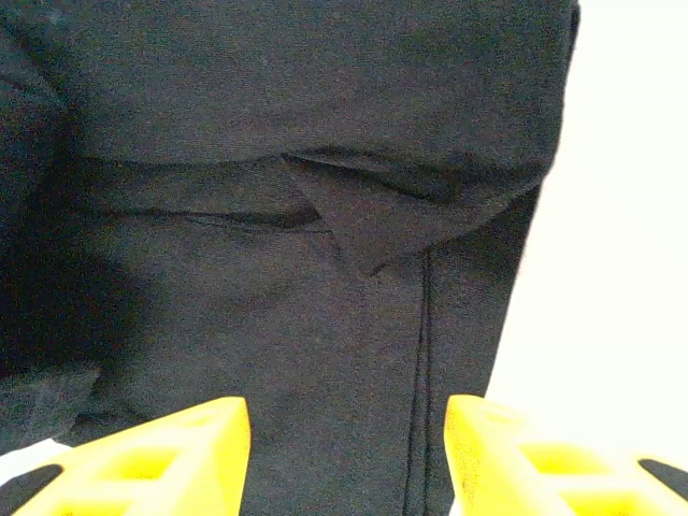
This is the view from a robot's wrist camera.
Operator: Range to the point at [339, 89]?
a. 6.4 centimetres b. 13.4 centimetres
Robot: b. 13.4 centimetres
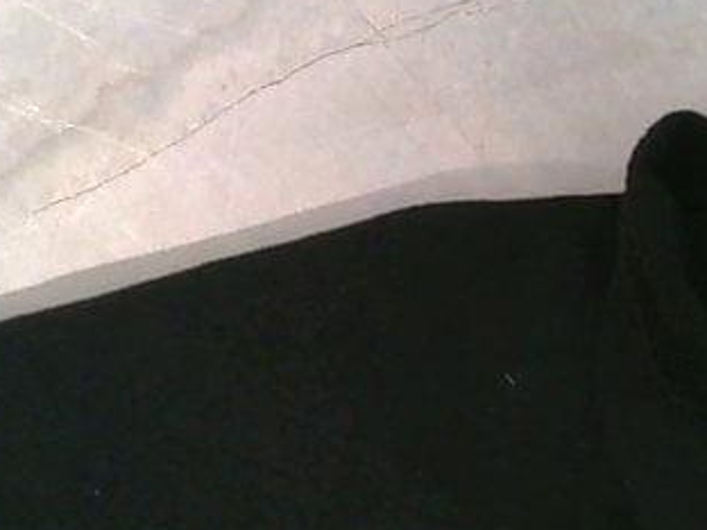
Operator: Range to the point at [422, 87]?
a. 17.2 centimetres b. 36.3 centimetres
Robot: a. 17.2 centimetres
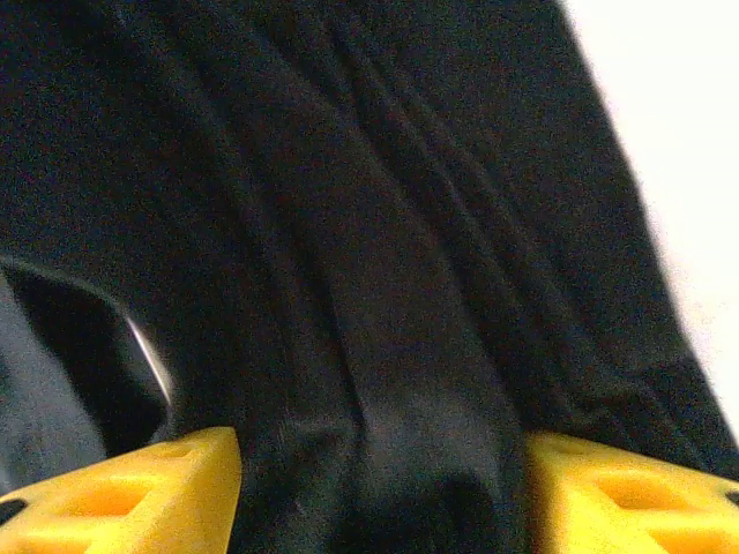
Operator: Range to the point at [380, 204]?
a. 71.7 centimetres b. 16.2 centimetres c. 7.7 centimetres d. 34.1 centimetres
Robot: c. 7.7 centimetres
